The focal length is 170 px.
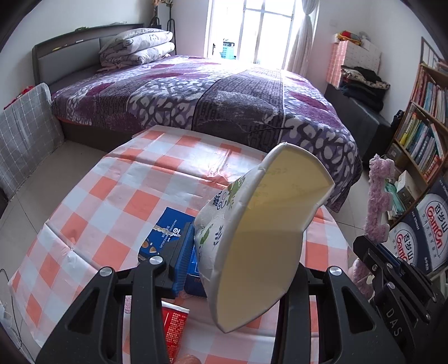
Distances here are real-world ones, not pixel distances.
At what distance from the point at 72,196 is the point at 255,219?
0.41 metres

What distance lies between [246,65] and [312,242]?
4.816 feet

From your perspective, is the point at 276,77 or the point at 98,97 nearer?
the point at 98,97

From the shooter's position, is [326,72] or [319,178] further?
[326,72]

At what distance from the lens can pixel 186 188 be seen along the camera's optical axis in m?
0.33

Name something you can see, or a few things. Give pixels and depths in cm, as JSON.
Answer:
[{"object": "squashed paper bowl", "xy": [260, 241], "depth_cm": 6.5}]

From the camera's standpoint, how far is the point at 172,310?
15.8 cm

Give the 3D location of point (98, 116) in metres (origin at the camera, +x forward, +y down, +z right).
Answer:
(0.589, -0.311, -0.552)

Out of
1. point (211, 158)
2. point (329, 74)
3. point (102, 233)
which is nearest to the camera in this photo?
point (102, 233)

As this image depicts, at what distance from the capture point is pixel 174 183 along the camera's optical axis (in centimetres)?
33.5

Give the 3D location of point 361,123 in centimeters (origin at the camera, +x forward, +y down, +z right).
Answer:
(92.3, -47.1, 106.9)

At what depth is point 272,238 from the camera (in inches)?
2.61

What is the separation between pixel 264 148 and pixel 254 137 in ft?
0.14

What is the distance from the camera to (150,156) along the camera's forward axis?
1.236ft

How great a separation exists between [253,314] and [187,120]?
0.52 metres

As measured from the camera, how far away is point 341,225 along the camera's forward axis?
24.33 inches

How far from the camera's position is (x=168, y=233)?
0.818ft

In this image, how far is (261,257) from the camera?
64 millimetres
